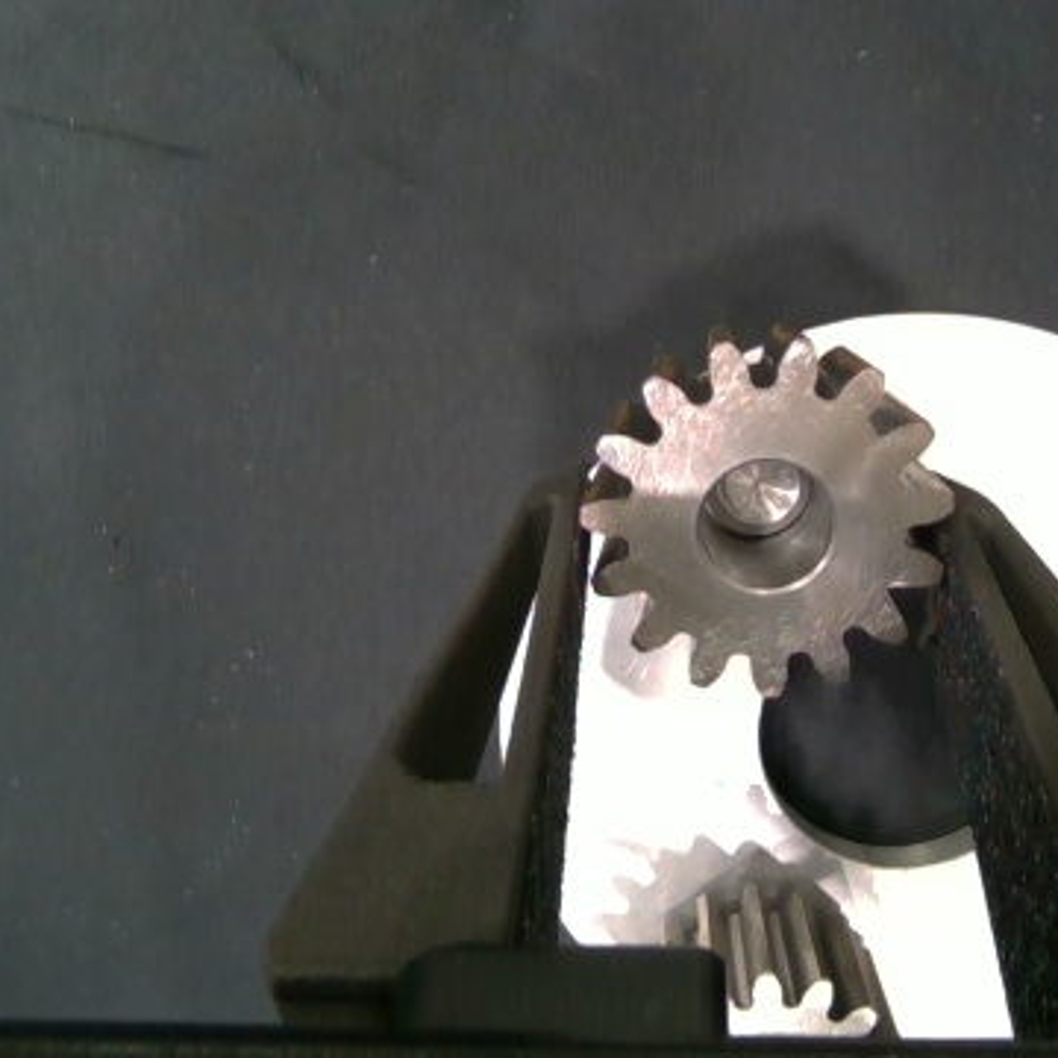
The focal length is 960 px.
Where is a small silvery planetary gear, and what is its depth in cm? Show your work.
Pixel: (774, 498)
Opposite edges: (593, 483), (908, 540)
Apparent size = sqrt((908 - 593)**2 + (540 - 483)**2) = 320 px
Actual size ~ 3.7 cm
Distance = focal length * actual size / apparent size = 960 * 3.7 / 320 = 11.1 cm
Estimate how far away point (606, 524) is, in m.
0.109
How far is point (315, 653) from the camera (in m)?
0.164
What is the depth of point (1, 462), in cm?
15.8
